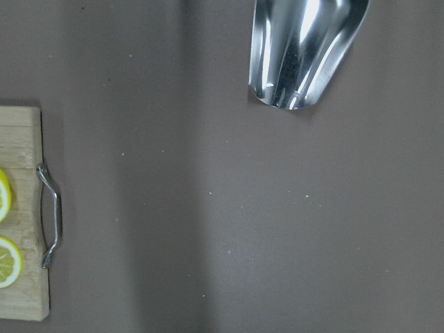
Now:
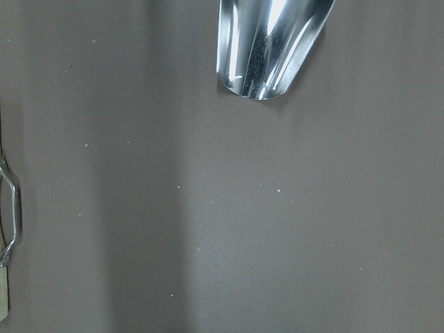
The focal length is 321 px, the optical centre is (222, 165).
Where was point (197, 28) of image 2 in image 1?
[228, 40]
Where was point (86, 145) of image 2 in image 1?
[123, 153]
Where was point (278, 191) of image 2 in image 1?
[306, 196]
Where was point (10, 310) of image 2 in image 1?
[50, 309]
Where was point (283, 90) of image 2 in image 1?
[313, 100]
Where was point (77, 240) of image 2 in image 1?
[114, 243]
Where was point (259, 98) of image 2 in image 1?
[290, 107]
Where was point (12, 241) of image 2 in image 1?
[54, 245]
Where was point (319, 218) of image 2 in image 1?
[346, 222]
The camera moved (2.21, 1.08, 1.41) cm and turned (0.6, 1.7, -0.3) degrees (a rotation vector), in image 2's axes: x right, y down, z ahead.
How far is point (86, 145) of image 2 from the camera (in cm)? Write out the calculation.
Match in image 1: (123, 153)
Lens distortion: small
Without the rotation = (123, 153) rotated by (-0.6, -1.7, 0.3) degrees = (113, 156)
Shift in x = 113 − 86 = 27 px
Pixels from centre = 113 − 222 = -109 px
Depth = (focal length × move right − pixels from centre × move ahead) / shift = (321 × 2.21 − (-109) × 1.41) / 27 = (709.41 − (-153.69)) / 27 = 863.1 / 27 = 32.0 cm
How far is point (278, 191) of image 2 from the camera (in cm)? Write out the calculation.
Match in image 1: (306, 196)
Lens distortion: small
Without the rotation = (306, 196) rotated by (-0.6, -1.7, 0.3) degrees = (296, 200)
Shift in x = 296 − 278 = 18 px
Pixels from centre = 296 − 222 = 74 px
Depth = (focal length × move right − pixels from centre × move ahead) / shift = (321 × 2.21 − 74 × 1.41) / 18 = (709.41 − 104.34) / 18 = 605.07 / 18 = 33.6 cm
